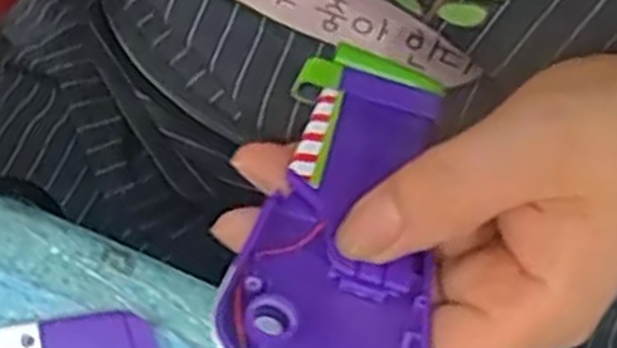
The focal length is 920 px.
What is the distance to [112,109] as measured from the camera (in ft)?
1.567

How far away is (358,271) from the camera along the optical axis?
237 mm

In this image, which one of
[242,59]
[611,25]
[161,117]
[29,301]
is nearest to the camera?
[611,25]

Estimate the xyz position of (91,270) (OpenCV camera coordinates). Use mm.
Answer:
(-77, 34, 321)

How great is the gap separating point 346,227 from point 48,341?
124 millimetres

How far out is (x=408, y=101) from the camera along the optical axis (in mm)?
287

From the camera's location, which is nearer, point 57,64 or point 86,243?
point 86,243

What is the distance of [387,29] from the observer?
34.0cm

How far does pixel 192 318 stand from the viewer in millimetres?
318

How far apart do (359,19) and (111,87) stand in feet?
0.592

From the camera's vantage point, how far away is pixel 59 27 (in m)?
0.496

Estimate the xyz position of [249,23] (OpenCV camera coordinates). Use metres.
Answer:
(-0.023, -0.058, 0.355)

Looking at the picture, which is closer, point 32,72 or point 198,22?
point 198,22

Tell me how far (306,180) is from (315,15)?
107 mm

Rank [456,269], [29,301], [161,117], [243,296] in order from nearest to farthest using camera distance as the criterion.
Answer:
[243,296], [456,269], [29,301], [161,117]

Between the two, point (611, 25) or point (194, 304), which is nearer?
point (611, 25)

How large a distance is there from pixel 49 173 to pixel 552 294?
0.327 meters

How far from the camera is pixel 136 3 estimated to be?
1.290ft

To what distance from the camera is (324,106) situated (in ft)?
0.912

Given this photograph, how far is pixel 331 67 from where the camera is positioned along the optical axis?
0.286 metres

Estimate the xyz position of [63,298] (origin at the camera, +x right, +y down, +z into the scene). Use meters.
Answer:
(-0.086, 0.043, 0.317)

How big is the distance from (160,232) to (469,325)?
281mm
